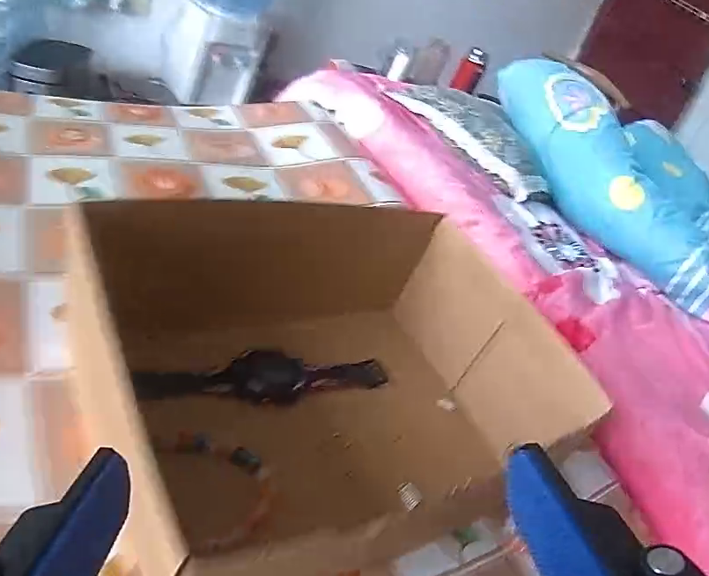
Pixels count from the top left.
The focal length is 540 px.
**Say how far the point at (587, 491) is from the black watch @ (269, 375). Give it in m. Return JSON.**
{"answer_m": 0.280}

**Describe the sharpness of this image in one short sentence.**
The image is somewhat blurry, with soft detail throughout.

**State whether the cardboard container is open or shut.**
Open at the top

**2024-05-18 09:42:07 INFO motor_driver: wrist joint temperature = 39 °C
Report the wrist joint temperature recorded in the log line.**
39 °C

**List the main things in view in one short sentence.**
There is a cardboard box holding a dark watch and a beaded loop, a patterned tablecloth, pink bedding, blue pillows, bottles, a water dispenser and two gripper fingers.

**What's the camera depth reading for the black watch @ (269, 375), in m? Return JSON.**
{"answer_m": 0.356}

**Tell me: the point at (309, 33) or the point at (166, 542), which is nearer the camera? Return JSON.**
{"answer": "point at (166, 542)"}

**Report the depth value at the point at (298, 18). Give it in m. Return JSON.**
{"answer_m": 2.053}

